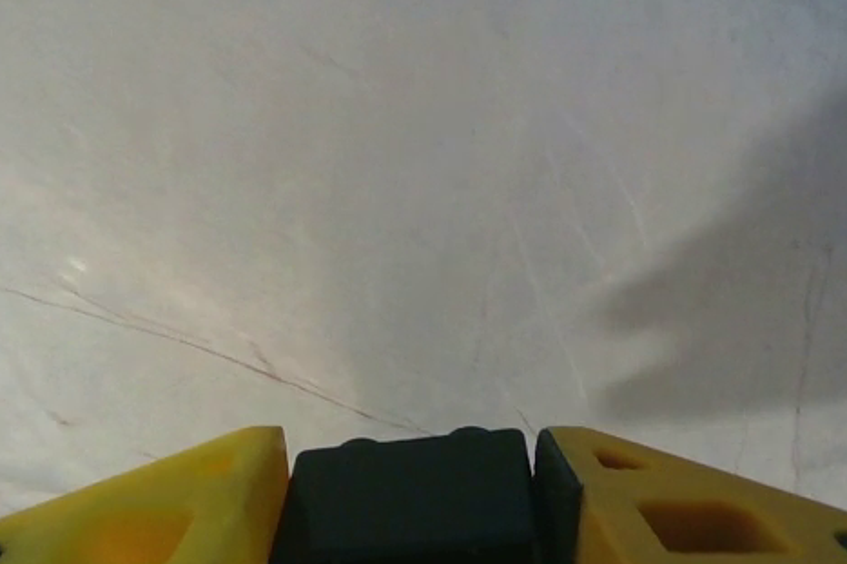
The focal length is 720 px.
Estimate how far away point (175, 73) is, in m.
0.106
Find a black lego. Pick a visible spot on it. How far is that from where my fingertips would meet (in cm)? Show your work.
Where the fingertips would meet: at (414, 467), depth ~ 9.3 cm
Black lego: at (408, 514), depth ~ 7.9 cm
Ahead = object depth - fingertip depth = 7.9 - 9.3 = -1.4 cm
Right of the fingertips ~ -0.1 cm
Down from the fingertips ~ 0.0 cm
Straight-line distance = sqrt(ahead**2 + right**2 + down**2) = sqrt((-1.4)**2 + (-0.1)**2 + 0.0**2) = 1.4 cm
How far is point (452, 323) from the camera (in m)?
0.117
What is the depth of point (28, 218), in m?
0.113
